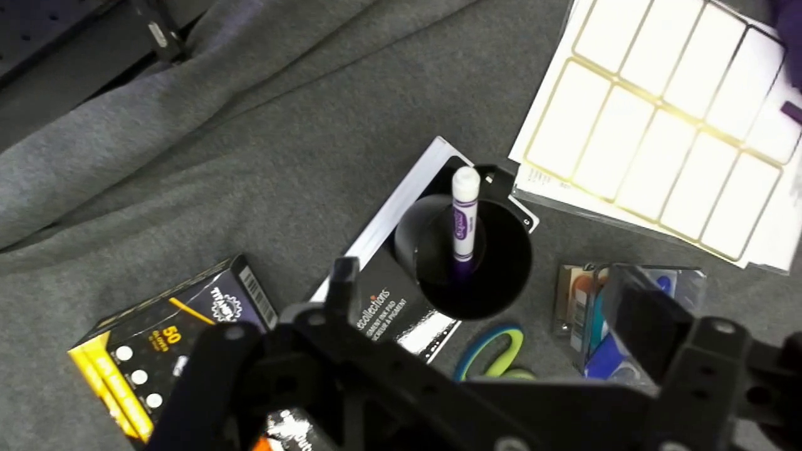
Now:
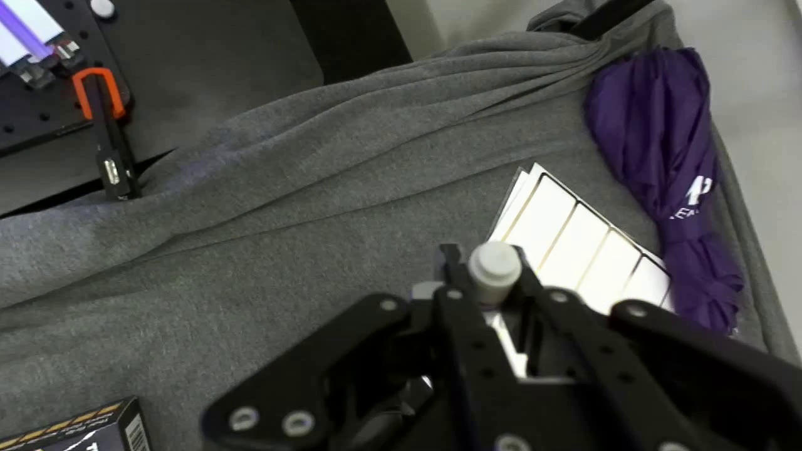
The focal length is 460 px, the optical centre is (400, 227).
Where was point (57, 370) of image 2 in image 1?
[169, 239]
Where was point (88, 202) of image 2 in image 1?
[146, 75]
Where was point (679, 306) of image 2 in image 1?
[795, 79]
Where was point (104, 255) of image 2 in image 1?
[176, 123]
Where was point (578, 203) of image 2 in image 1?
out of view
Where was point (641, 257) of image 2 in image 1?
[747, 29]
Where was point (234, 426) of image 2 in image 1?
on the gripper
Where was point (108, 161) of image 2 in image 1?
[151, 25]
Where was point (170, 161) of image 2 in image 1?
[211, 19]
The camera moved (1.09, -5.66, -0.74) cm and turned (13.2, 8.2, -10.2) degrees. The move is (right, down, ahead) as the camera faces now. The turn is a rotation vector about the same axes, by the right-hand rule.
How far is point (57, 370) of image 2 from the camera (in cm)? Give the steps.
Match in image 1: (169, 239)
Lens distortion: small
With the camera's turn undone = (169, 239) rotated by (-13.2, -8.2, 10.2) degrees = (64, 300)
Disparity in y = 300 - 370 = -70 px
Pixels from centre = 300 - 227 = 73 px
Depth = (focal length · move down - pixels from centre · move ahead) / disparity = (460 · (-5.66) - 73 · (-0.74)) / (-70) = (-2603.6 - (-54.02)) / (-70) = -2549.58 / (-70) = 36.4 cm
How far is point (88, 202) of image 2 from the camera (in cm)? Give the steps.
Match in image 1: (146, 75)
Lens distortion: small
With the camera's turn undone = (146, 75) rotated by (-13.2, -8.2, 10.2) degrees = (95, 129)
Disparity in y = 129 - 202 = -73 px
Pixels from centre = 129 - 227 = -98 px
Depth = (focal length · move down - pixels from centre · move ahead) / disparity = (460 · (-5.66) - (-98) · (-0.74)) / (-73) = (-2603.6 - 72.52) / (-73) = -2676.12 / (-73) = 36.7 cm
